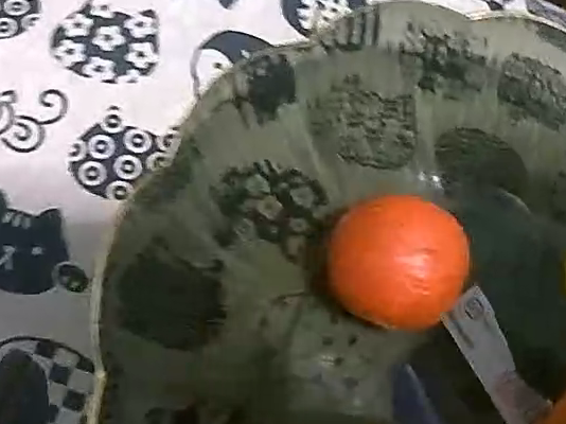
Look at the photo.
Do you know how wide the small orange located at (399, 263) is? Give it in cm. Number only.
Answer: 4
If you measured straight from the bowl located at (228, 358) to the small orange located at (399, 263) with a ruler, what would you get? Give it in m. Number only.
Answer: 0.06
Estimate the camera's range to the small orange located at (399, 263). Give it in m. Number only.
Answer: 0.19
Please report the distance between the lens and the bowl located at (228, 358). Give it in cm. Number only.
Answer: 21
